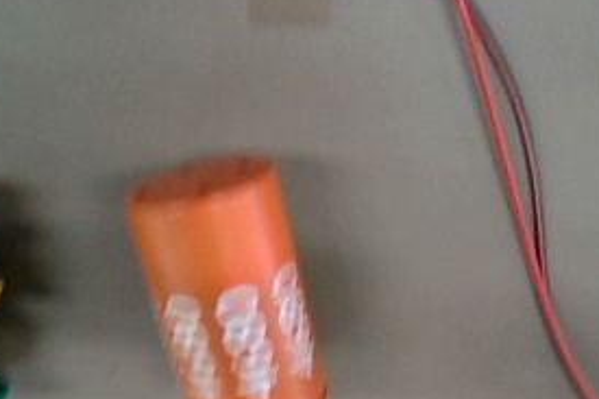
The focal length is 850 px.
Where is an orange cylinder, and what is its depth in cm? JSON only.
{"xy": [210, 227], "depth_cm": 23.3}
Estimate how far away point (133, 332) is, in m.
0.29
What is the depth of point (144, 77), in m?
0.26
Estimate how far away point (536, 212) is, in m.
0.27
